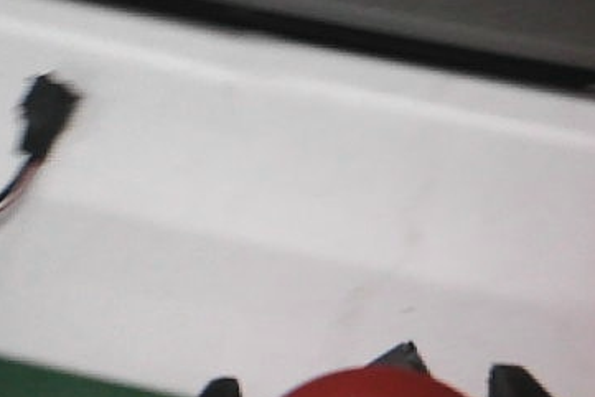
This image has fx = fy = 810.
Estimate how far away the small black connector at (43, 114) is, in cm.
38.9
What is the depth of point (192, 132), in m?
0.40
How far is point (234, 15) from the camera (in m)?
0.41
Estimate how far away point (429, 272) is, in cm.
36.5
